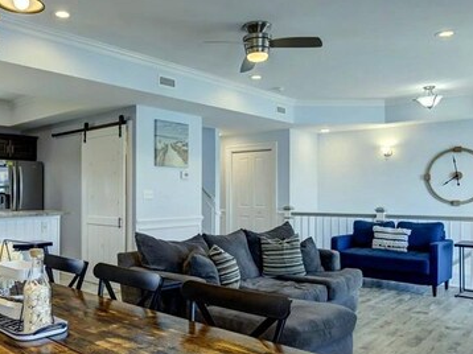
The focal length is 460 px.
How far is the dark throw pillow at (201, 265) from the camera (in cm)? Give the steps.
Edge pixels: (183, 263), (219, 276)
Real span ~ 29.1 cm
Span in pixels = sqrt((219 - 183)**2 + (276 - 263)**2) = 38 px
Depth = focal length * real span / span in pixels = 460 * 29.1 / 38 = 352.3 cm
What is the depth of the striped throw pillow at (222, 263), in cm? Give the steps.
Edge pixels: (215, 244), (233, 287)
Real span ~ 39.1 cm
Span in pixels = sqrt((233 - 215)**2 + (287 - 244)**2) = 47 px
Depth = focal length * real span / span in pixels = 460 * 39.1 / 47 = 382.7 cm
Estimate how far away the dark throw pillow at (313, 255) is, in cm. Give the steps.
Edge pixels: (307, 237), (315, 273)
Real span ~ 38.8 cm
Span in pixels = sqrt((315 - 307)**2 + (273 - 237)**2) = 37 px
Depth = focal length * real span / span in pixels = 460 * 38.8 / 37 = 482.4 cm
